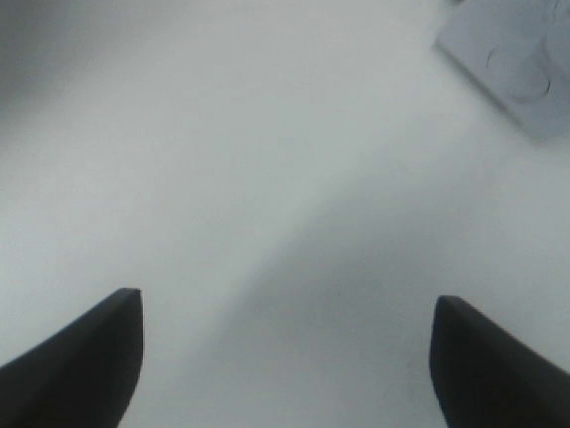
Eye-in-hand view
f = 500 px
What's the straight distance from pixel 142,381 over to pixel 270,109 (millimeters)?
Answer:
Straight line: 160 mm.
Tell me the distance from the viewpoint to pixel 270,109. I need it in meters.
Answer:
I'd say 0.272 m.
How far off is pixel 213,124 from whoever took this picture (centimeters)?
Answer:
Depth: 26.8 cm.
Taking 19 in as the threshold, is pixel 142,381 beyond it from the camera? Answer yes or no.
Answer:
No
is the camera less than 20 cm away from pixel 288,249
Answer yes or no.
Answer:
No
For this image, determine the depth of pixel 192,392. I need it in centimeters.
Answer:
Close to 26.8 cm.
